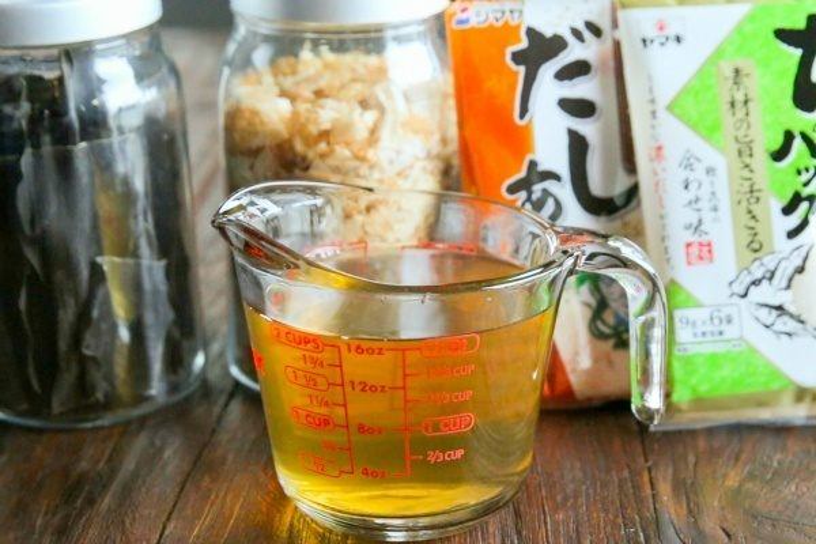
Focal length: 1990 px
Please work out how wide the glass measuring cup is. In millimetres, please. Just the number.

132

The length of the measuring cup handle is what in millimetres? Just the number.

74

